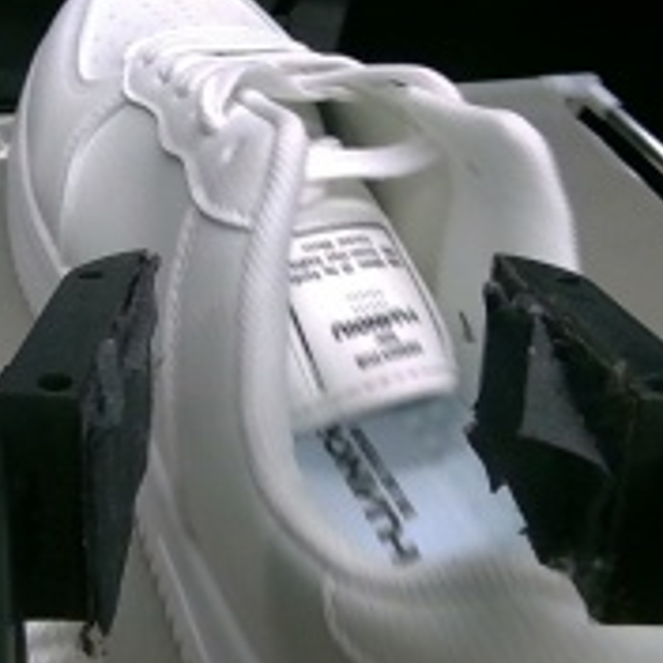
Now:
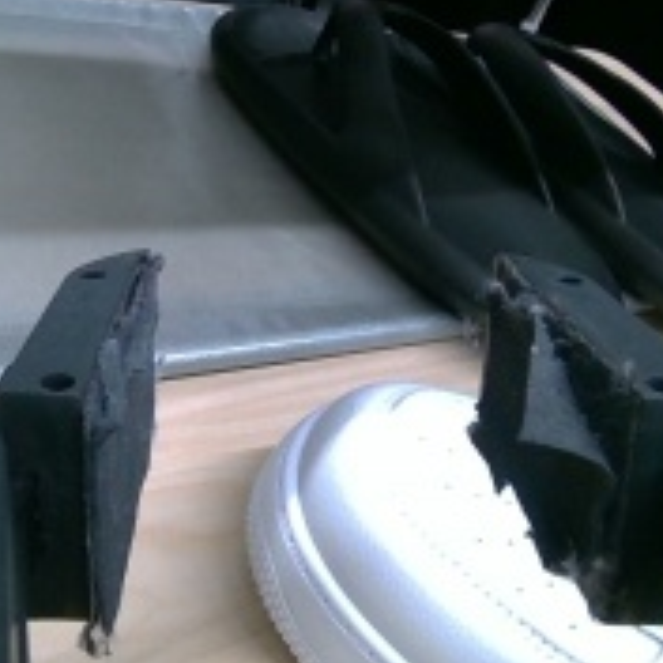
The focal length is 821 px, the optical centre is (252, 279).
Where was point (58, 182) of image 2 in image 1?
out of view
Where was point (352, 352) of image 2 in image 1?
out of view
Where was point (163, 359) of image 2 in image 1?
out of view
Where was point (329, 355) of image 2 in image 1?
out of view
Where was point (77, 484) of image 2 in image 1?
on the gripper
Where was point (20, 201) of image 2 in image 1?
out of view
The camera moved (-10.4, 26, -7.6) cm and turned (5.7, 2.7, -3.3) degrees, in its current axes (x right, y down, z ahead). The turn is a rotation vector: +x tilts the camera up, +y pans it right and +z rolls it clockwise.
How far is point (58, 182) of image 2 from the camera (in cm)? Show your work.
In image 1: out of view, so can't triangulate
Depth ≈ 32.4 cm
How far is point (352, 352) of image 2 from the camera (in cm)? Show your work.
In image 1: out of view, so can't triangulate
Depth ≈ 31.0 cm
